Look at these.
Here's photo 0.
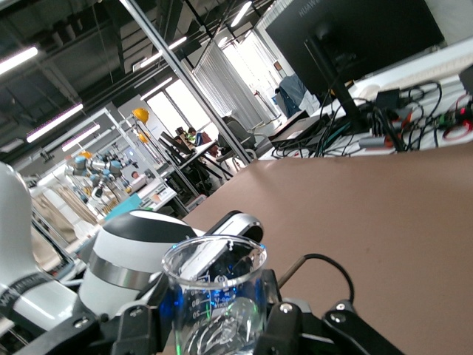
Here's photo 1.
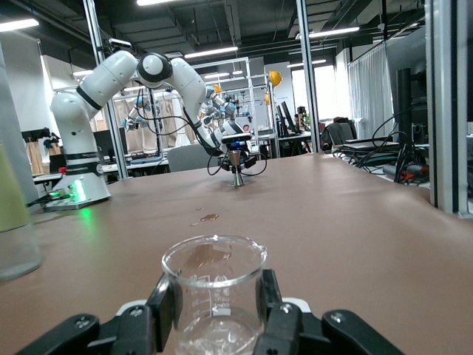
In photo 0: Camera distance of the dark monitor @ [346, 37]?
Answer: Depth: 82.7 cm.
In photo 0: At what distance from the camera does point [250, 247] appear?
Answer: It's roughly 15.9 cm from the lens.
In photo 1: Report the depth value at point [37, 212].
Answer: About 105.0 cm from the camera.
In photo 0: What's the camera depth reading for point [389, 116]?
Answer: Roughly 74.3 cm from the viewpoint.
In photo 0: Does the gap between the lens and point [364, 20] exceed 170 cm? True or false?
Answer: False.
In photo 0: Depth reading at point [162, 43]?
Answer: Its depth is about 129.8 cm.
